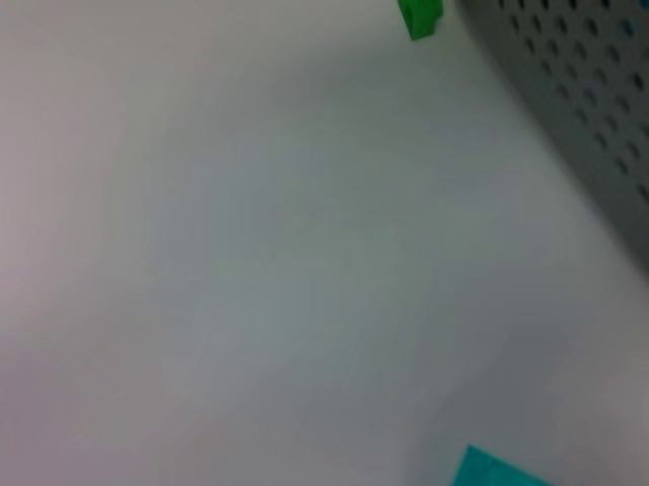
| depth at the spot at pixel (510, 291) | 22 cm |
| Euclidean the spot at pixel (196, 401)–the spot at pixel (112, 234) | 7 cm |
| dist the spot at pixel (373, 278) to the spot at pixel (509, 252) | 5 cm |
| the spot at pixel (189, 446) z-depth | 21 cm |
